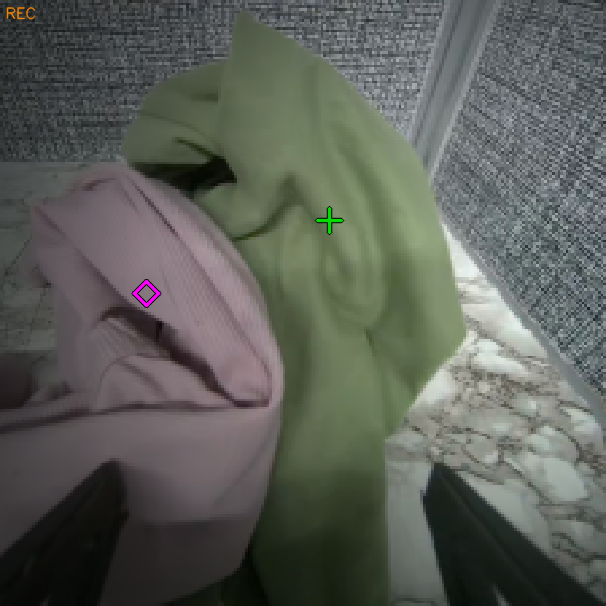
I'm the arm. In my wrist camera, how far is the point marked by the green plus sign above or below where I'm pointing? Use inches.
Looks like 2.2 in up.
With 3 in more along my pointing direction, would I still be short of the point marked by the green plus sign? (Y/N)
N
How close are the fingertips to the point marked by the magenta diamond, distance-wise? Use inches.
approx 2.5 in
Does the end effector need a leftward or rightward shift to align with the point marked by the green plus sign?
Easy: right.
